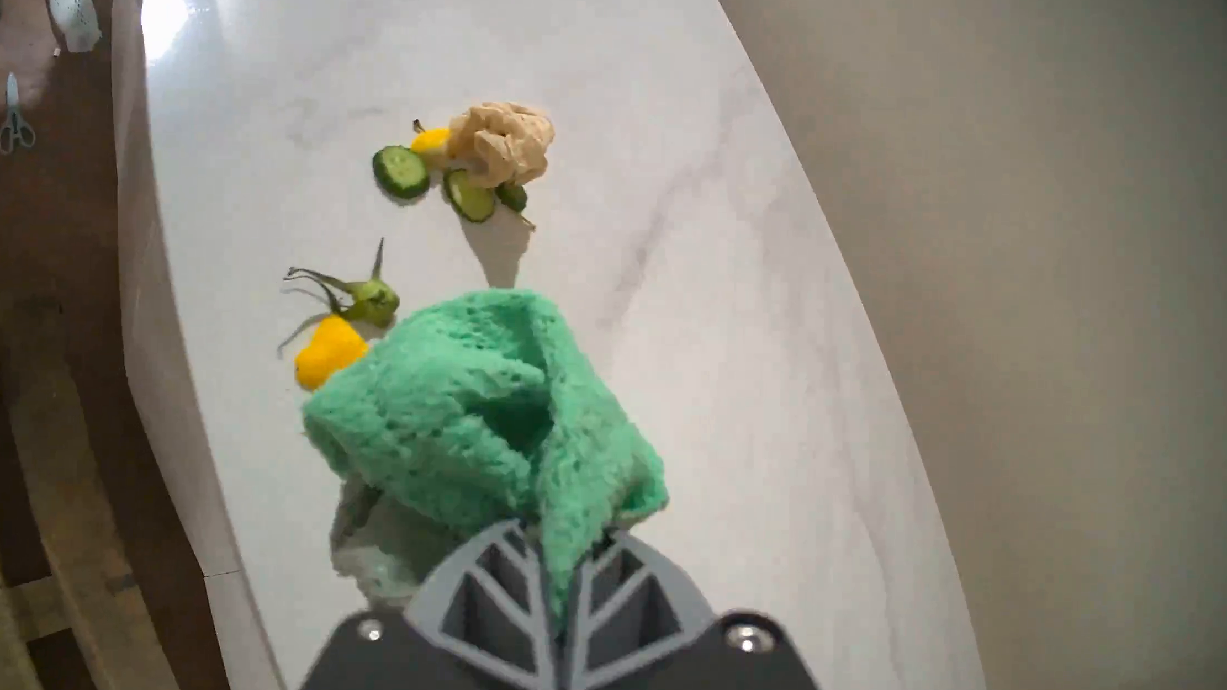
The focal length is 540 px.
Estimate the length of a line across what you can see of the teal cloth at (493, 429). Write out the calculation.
Physical span ≈ 6.1 cm
Edge pixels: (383, 337), (613, 530)
Span in pixels = √((613 - 383)² + (530 - 337)²) = 300 px
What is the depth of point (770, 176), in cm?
65.1
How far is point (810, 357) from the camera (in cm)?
53.9
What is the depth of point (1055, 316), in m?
0.73
